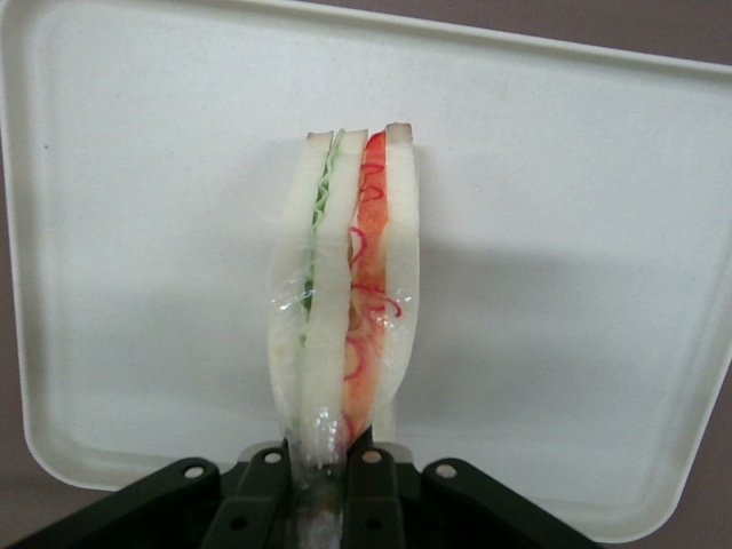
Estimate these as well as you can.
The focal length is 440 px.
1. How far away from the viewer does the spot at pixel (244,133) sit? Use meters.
0.220
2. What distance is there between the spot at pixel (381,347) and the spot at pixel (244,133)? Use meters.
0.142
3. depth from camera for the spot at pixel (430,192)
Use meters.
0.226
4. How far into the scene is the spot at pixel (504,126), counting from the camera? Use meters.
0.219
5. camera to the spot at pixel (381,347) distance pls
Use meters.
0.136
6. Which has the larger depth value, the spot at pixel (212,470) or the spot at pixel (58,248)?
spot at pixel (58,248)
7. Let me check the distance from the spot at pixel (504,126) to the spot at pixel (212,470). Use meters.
0.196
